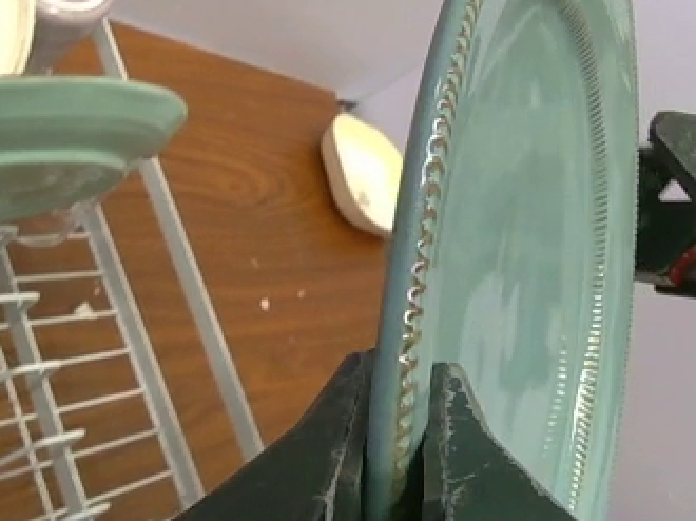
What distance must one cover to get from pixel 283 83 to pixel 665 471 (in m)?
0.595

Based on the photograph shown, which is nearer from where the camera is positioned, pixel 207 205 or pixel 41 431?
pixel 41 431

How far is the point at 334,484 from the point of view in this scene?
0.087 meters

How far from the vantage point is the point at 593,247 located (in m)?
0.259

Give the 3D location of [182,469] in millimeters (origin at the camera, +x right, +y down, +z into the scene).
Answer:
(-98, 125, 514)

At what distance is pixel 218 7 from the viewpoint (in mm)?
774

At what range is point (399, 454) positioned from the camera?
9.7cm

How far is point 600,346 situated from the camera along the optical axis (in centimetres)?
26.9

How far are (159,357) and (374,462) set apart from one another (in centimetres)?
53.1

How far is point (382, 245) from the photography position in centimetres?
94.1

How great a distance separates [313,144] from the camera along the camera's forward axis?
0.918 metres

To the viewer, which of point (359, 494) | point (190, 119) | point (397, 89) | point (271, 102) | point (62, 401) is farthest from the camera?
point (397, 89)

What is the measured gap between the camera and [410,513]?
79mm

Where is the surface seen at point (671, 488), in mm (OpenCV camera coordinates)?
(345, 244, 849)

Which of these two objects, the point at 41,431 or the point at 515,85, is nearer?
the point at 515,85

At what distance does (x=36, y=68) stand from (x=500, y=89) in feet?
1.359

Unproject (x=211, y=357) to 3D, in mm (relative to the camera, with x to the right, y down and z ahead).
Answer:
(-79, 57, 501)

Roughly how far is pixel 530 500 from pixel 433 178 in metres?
0.047

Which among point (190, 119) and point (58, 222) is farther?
point (190, 119)

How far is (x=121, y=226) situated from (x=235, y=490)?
571 mm

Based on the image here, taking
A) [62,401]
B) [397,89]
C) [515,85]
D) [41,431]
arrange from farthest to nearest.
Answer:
[397,89] > [62,401] > [41,431] > [515,85]

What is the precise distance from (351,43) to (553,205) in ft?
2.382

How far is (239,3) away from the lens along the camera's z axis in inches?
30.63
